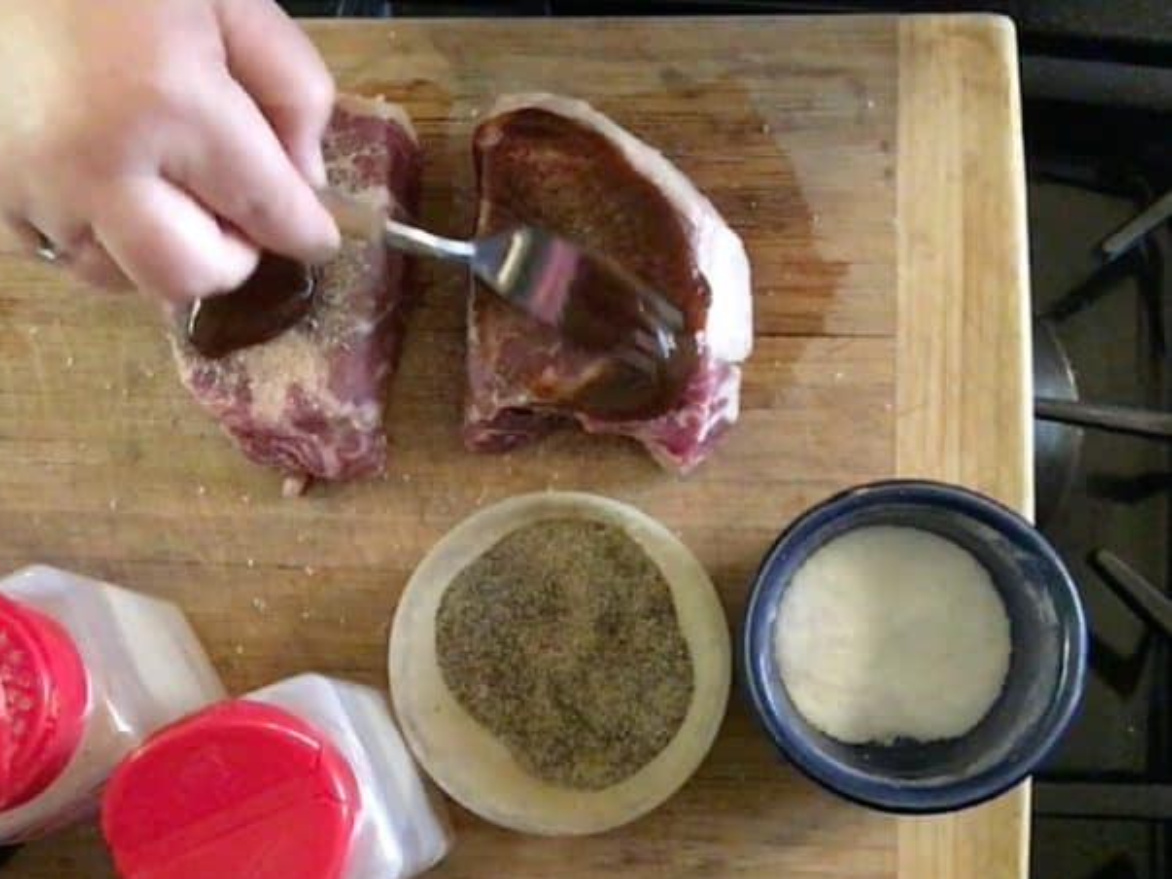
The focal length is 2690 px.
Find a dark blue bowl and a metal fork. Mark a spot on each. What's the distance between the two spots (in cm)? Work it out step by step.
Dark blue bowl: at (1025, 679), depth ≈ 80.7 cm
Metal fork: at (543, 281), depth ≈ 83.1 cm
Difference across the image ≈ 18.9 cm
Depth difference = 83.1 - 80.7 = 2.4 cm
Straight-line distance = √(difference across the image² + depth difference²) = √(18.9² + 2.4²) = 19.1 cm
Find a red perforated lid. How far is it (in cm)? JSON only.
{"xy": [232, 823], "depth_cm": 72.8}
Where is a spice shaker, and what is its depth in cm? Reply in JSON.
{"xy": [12, 699], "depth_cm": 74.4}
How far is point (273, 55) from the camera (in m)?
0.708
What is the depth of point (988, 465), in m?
0.852
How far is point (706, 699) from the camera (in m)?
0.829
